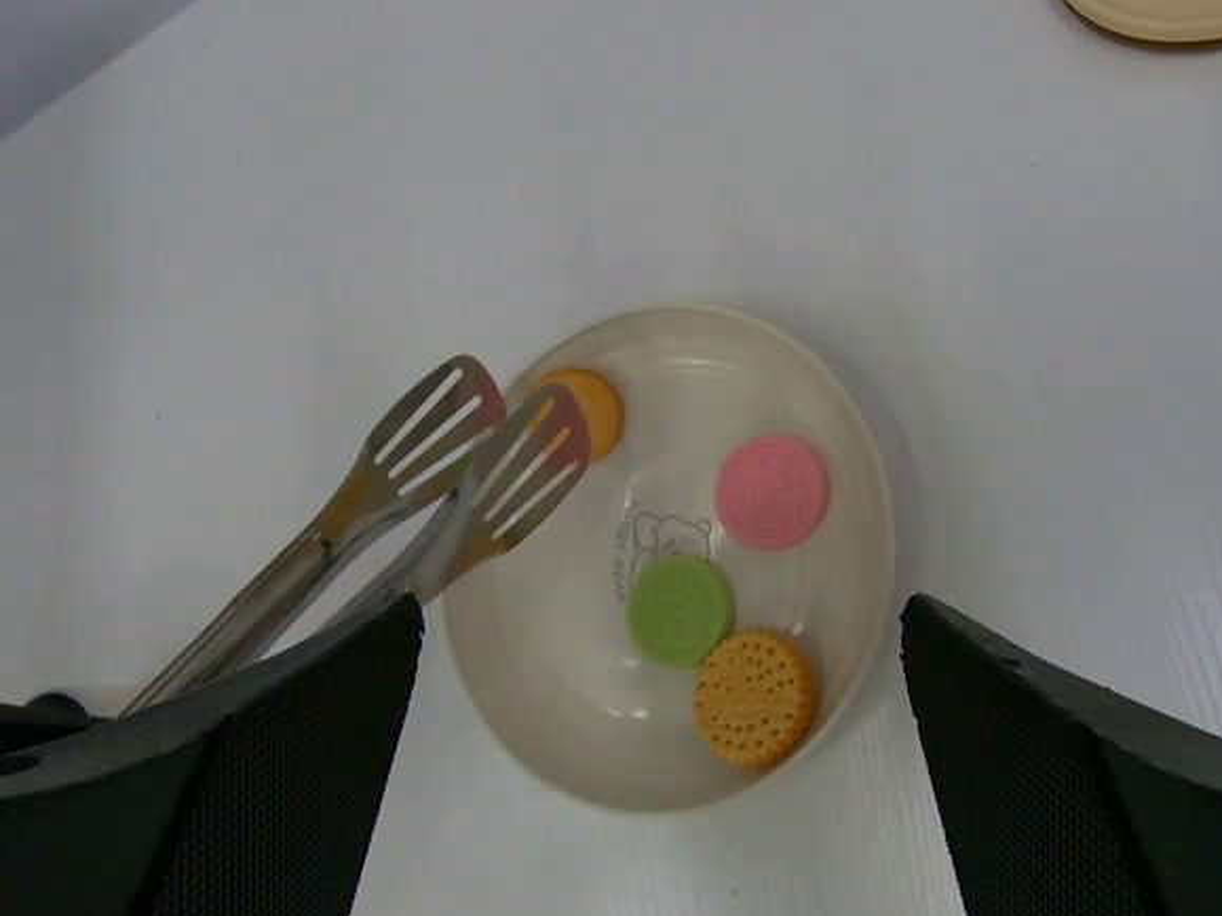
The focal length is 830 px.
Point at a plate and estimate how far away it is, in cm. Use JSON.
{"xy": [594, 718], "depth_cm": 33.6}
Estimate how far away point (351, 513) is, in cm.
27.4
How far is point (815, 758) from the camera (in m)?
0.30
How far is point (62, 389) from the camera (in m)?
0.58
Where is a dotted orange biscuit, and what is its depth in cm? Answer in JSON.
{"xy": [756, 682], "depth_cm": 29.2}
